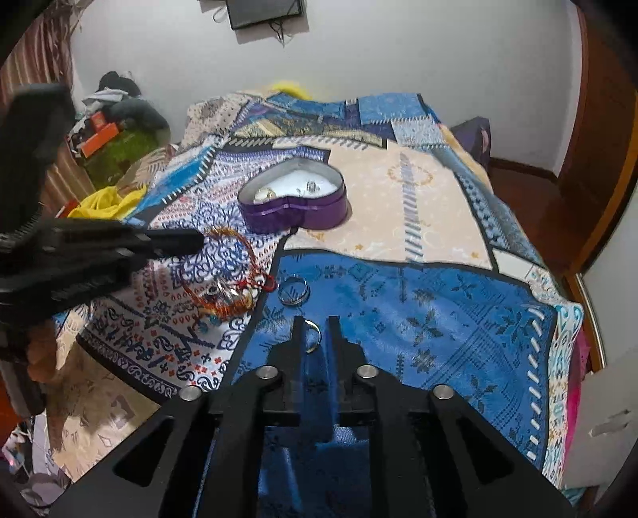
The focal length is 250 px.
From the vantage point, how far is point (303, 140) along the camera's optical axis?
31.9cm

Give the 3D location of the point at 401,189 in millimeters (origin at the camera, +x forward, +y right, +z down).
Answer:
(239, 95, -79)

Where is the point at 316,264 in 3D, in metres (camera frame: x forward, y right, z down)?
(0.175, 0.004, 0.001)

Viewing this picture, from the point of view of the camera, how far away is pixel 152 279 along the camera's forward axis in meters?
0.174

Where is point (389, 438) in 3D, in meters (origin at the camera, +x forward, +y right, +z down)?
(0.045, 0.018, 0.041)

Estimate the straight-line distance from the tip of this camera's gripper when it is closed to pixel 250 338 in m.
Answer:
0.045

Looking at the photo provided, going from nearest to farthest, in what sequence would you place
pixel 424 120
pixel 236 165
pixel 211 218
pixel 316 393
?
1. pixel 316 393
2. pixel 211 218
3. pixel 236 165
4. pixel 424 120

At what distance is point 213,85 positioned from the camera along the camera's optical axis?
1.165 meters

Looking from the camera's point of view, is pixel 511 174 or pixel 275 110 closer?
pixel 275 110

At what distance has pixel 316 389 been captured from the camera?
4.70 inches

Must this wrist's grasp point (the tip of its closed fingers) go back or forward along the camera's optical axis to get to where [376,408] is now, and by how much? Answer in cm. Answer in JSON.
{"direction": "back", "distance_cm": 7.2}

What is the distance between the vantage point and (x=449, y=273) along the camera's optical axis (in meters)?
0.149

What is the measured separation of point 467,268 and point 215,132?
0.597 meters

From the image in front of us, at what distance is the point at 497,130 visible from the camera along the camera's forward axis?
109.4cm

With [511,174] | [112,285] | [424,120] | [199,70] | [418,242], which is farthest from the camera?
[511,174]

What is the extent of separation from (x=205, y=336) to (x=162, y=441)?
0.377 feet

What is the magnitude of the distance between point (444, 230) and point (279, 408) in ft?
0.615

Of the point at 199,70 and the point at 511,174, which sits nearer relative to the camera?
the point at 199,70

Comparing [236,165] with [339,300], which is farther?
[236,165]

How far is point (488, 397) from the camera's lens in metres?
0.089

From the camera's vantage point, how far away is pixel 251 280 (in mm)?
185

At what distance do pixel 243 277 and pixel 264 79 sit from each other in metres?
1.477

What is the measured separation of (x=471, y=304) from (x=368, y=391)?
9.9cm

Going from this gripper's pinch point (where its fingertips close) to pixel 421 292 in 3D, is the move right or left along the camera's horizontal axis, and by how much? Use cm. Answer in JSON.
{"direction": "right", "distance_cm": 6.3}

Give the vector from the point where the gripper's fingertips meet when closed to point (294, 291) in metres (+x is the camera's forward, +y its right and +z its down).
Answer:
(0.039, -0.012, -0.018)

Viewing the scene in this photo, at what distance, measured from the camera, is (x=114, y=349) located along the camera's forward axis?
0.426 feet

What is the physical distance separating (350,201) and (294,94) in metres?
1.360
